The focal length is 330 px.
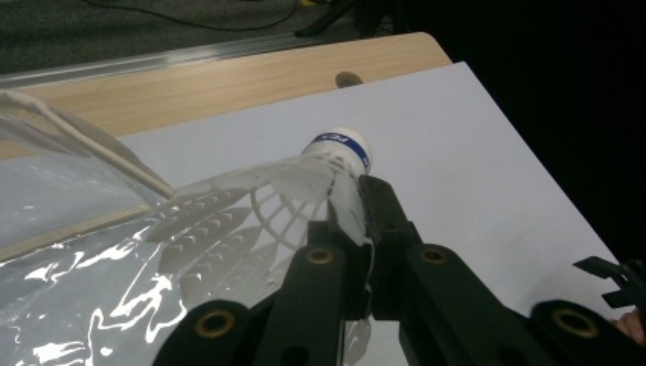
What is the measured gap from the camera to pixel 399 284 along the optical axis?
7.6 cm

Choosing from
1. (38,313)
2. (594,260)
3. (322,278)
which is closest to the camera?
(322,278)

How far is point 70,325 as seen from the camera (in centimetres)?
27.5

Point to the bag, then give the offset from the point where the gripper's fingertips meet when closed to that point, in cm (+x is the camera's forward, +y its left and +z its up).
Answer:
[75,258], offset (18.3, 23.4, -6.2)

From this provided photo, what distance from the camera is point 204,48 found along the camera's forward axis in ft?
4.194

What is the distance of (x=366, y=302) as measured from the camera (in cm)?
8.2

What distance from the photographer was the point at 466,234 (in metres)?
0.445

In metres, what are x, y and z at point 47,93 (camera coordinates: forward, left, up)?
(0.373, 0.313, 0.101)

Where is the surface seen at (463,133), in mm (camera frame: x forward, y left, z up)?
(531, -229, 79)

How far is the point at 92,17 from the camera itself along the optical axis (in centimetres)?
118.6

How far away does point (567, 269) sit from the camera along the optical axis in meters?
0.473

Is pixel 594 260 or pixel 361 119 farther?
pixel 361 119

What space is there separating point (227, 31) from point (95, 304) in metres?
1.318

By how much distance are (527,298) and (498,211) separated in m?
0.121

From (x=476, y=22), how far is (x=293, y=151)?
959mm

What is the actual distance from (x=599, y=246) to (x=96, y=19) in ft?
5.206

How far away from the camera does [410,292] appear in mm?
68

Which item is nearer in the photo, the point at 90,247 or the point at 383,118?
the point at 90,247
